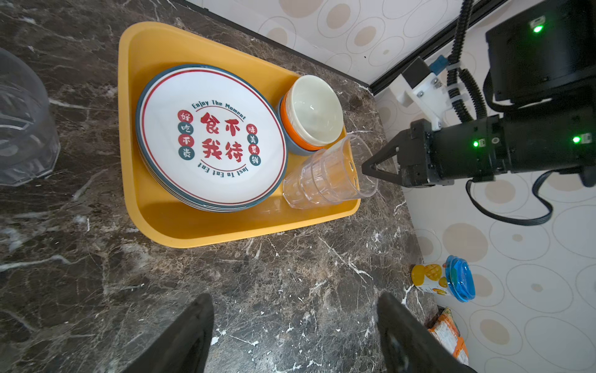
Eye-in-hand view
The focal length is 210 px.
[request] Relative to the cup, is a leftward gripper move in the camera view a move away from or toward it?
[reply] away from
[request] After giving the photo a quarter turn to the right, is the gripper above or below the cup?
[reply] above
